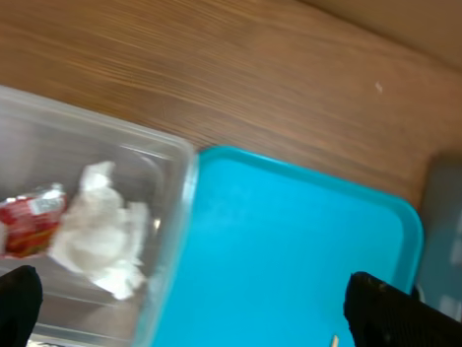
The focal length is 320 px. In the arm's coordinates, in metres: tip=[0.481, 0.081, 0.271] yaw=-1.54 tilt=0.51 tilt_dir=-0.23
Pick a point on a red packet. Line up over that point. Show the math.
Red packet: pixel (26, 211)
Spot straight below the gripper: (159, 209)
Error right in the image ~ -0.138 m
Error up in the image ~ -0.002 m
Image right, in the arm's axes = (cos(yaw), sin(yaw)) = (cos(-1.54), sin(-1.54)) = (0.031, -1.000)
Image up, in the arm's axes = (-sin(yaw), cos(yaw)) = (1.000, 0.031)
Move = error right * image right + error up * image up = -0.138 * (0.031, -1.000) + (-0.002) * (1.000, 0.031) = (-0.006, 0.138) m
Target = tip + move = (0.481, 0.081) + (-0.006, 0.138) = (0.475, 0.219) m
Length of the move = sqrt((-0.006)**2 + 0.138**2) = 0.138 m
Already lined up (within 0.02 m)? 0.138 >= 0.02, so no
